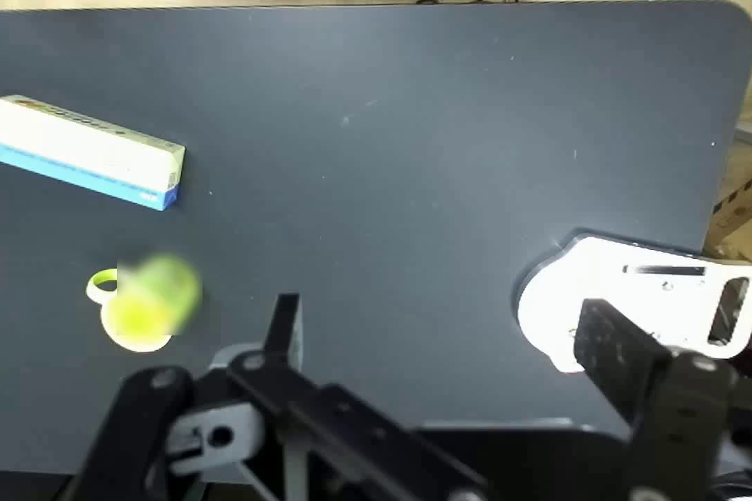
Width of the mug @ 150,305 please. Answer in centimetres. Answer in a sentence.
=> It measures about 13.0 cm.
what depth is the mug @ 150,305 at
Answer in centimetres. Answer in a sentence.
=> The camera is 60.0 cm from the mug @ 150,305.
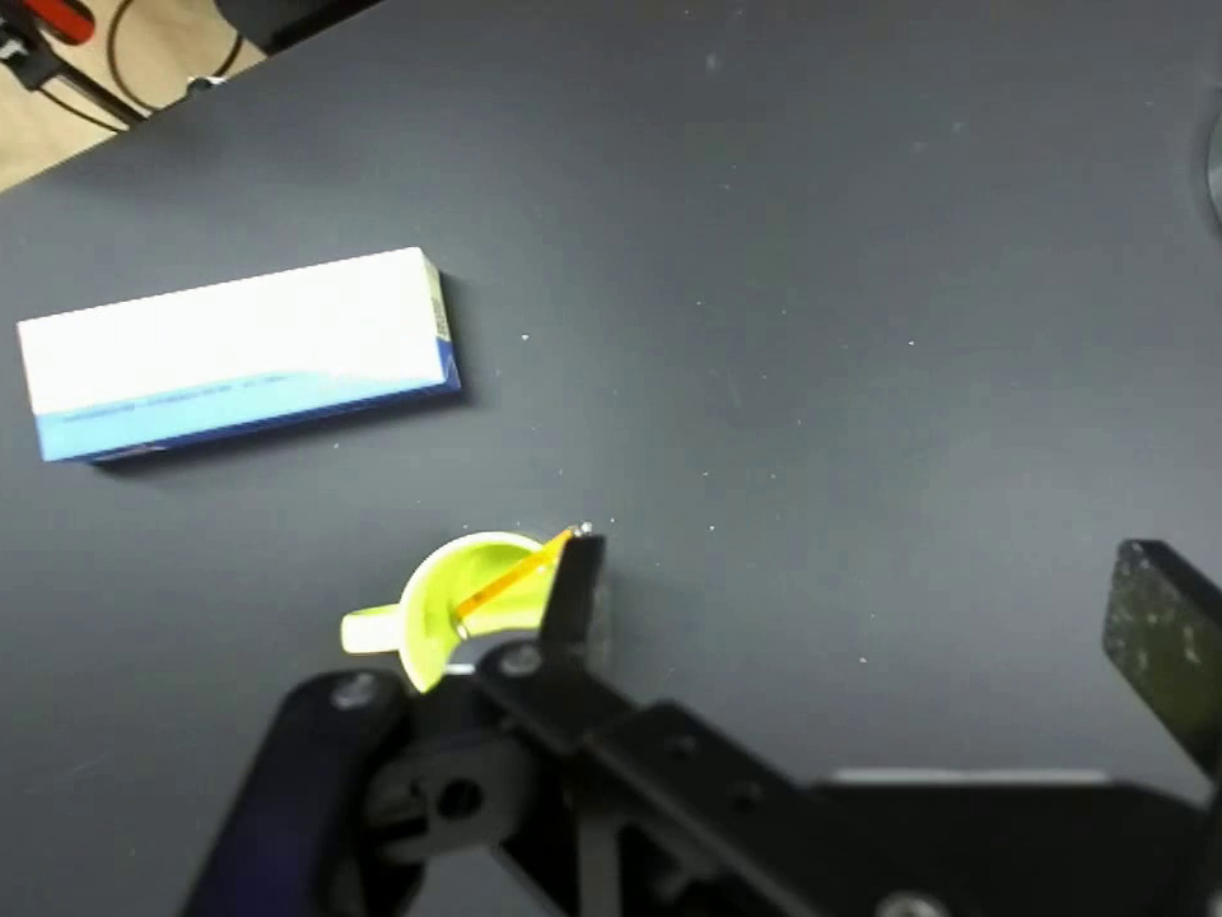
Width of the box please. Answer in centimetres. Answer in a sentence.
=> It measures about 7.6 cm.
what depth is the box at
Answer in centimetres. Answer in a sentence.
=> The camera is 47.8 cm from the box.
